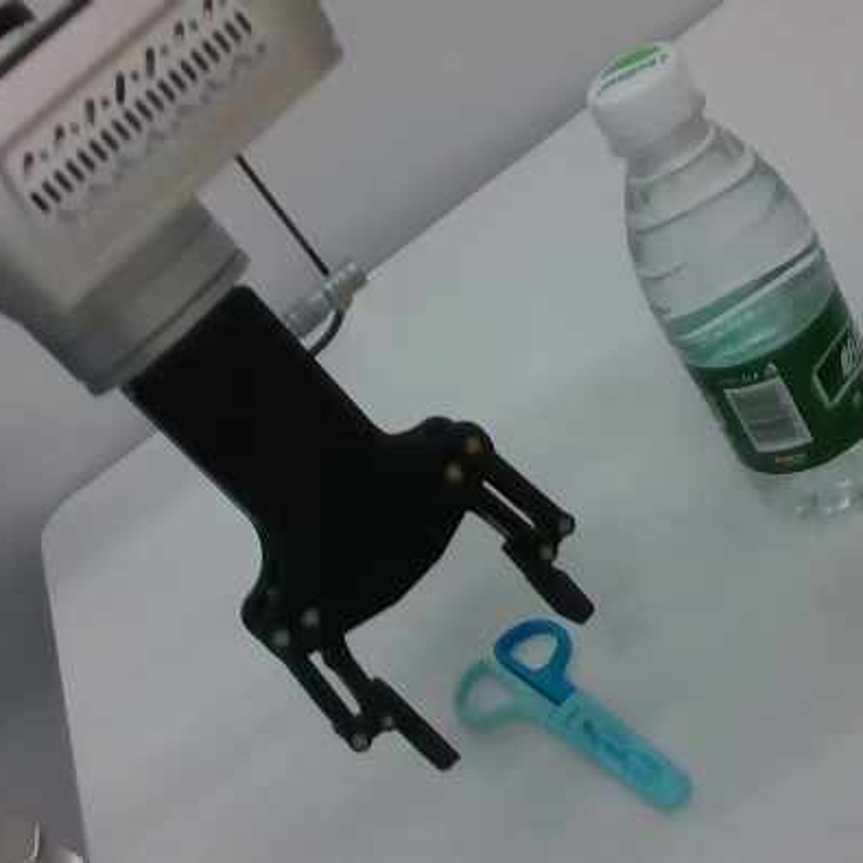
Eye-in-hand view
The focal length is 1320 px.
Q1. Before the grasp: does the bottle seen at (737, 282) fit within a 42 mm grip aperture?
a. Yes
b. No
A1. b

Q2. How far away from the viewer does the bottle seen at (737, 282) sit?
a. 427 mm
b. 215 mm
c. 851 mm
A2. a

Q3. what length is the bottle seen at (737, 282)
a. 178 mm
b. 62 mm
c. 105 mm
d. 301 mm
A3. a

Q4. Need depth of the scissors seen at (542, 698) from the camera.
a. 308 mm
b. 778 mm
c. 194 mm
d. 490 mm
A4. d

